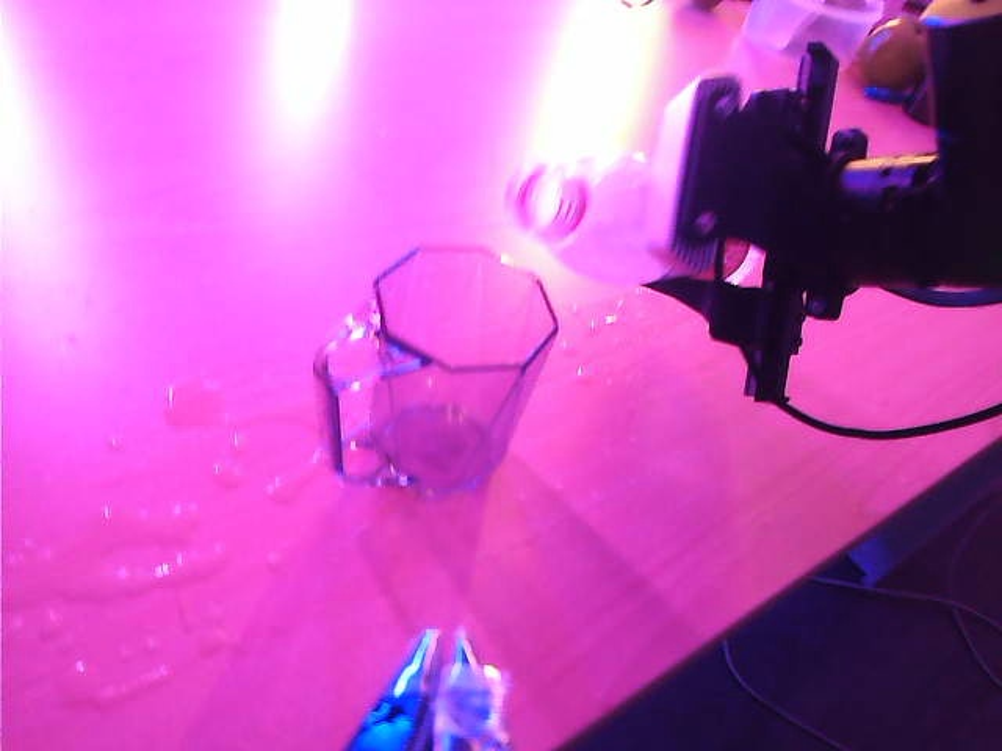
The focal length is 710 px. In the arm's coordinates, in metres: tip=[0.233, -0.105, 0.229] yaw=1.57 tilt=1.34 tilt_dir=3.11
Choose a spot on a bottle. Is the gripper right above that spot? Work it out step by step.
Bottle: pixel (603, 221)
Going straight down, the gripper lands: below the image
Offset right in the image ≈ 0.054 m
Offset up in the image ≈ 0.232 m
Image right, in the arm's axes = (cos(yaw), sin(yaw)) = (cos(1.57), sin(1.57)) = (0.001, 1.000)
Image up, in the arm's axes = (-sin(yaw), cos(yaw)) = (-1.000, 0.001)
Move = offset right × image right + offset up × image up = 0.054 × (0.001, 1.000) + 0.232 × (-1.000, 0.001) = (-0.232, 0.054) m
Target = tip + move = (0.233, -0.105) + (-0.232, 0.054) = (0.001, -0.051) m
Length of the move = √((-0.232)² + 0.054²) = 0.238 m
Lined up (within 0.02 m)? 0.238 ≥ 0.02, so no
